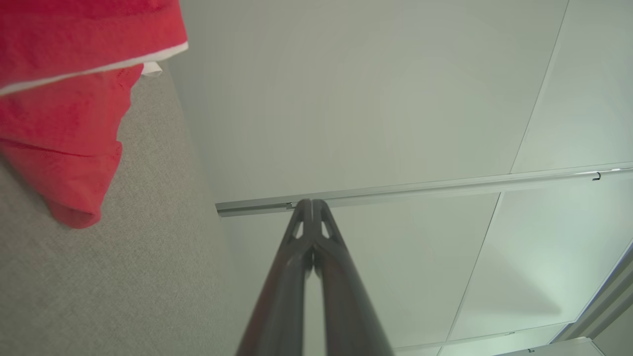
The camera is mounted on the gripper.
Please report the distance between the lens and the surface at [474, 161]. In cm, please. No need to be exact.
That's 62cm.
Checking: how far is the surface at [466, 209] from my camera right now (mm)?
Somewhere near 692mm.
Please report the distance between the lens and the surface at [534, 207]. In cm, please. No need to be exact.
The depth is 69cm.
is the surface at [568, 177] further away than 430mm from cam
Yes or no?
Yes.
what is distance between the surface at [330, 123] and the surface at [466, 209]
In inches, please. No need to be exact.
They're about 19in apart.
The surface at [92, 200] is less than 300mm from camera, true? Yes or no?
Yes.
